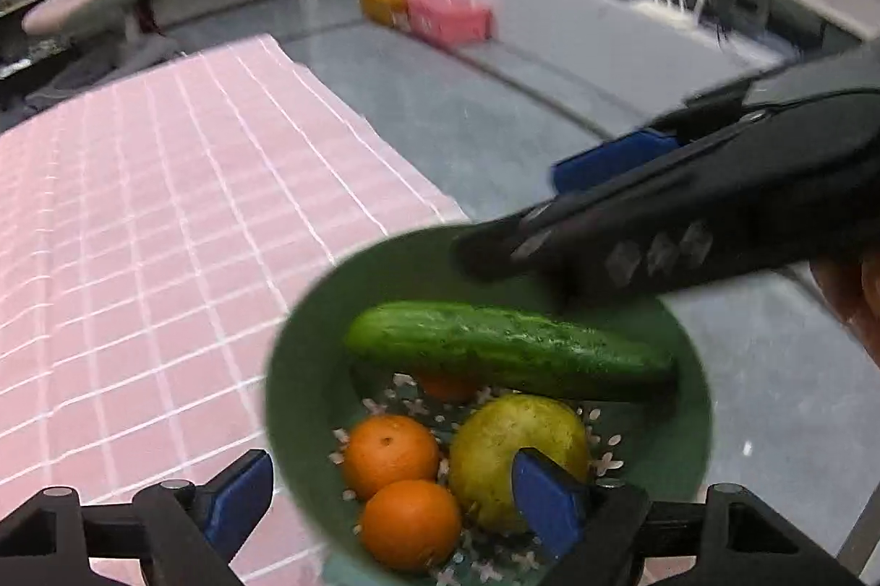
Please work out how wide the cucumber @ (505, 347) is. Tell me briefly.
Measured across, the cucumber @ (505, 347) comes to 3cm.
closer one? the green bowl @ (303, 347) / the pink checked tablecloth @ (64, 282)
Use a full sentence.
Of the green bowl @ (303, 347) and the pink checked tablecloth @ (64, 282), the lower depth value goes to the green bowl.
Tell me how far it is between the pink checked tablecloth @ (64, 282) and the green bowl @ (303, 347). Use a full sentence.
The distance of the pink checked tablecloth @ (64, 282) from the green bowl @ (303, 347) is about 27cm.
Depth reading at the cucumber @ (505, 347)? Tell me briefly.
The depth of the cucumber @ (505, 347) is 23cm.
